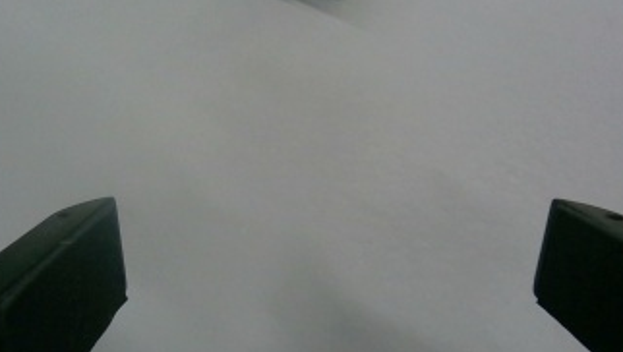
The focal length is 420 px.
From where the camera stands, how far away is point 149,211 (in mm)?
164

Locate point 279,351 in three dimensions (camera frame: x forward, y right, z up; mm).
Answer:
(142, -11, -60)

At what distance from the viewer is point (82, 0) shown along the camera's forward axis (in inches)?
8.63

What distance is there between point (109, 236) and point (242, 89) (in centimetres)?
12.5

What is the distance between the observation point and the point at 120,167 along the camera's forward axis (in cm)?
17.3

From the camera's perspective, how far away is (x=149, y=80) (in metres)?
0.195

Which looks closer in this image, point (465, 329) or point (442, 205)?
point (465, 329)

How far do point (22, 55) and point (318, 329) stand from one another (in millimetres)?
191

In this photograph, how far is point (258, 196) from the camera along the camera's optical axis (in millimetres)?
169

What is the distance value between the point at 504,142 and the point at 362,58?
0.245 ft

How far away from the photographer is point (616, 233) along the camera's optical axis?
77 mm

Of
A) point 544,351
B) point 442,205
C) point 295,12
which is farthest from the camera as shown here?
point 295,12

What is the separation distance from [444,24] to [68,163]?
191 mm

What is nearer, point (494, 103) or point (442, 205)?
point (442, 205)

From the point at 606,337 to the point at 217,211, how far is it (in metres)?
0.127

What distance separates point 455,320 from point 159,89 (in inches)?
6.22

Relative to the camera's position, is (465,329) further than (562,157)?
No

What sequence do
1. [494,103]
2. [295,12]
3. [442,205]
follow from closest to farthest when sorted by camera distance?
[442,205]
[494,103]
[295,12]

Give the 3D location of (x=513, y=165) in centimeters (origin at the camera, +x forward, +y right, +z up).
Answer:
(18.2, 8.5, 0.4)

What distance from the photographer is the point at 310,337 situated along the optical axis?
0.145m

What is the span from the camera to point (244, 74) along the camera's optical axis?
7.85 inches

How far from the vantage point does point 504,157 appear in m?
0.184

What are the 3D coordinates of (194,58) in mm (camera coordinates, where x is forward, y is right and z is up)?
(203, -57, 57)
